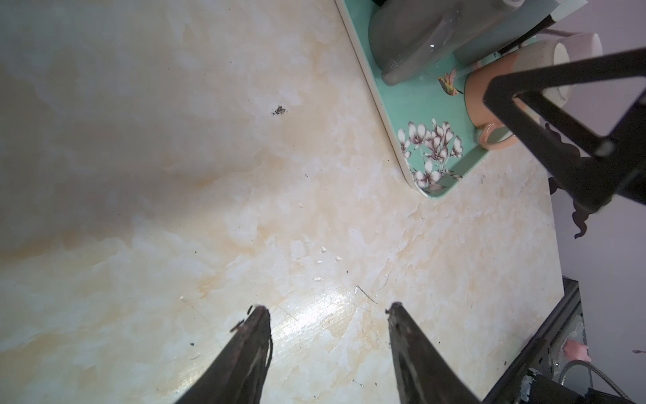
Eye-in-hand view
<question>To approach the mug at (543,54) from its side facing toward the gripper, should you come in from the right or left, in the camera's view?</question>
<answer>left</answer>
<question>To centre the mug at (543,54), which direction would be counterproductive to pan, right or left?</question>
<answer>left</answer>
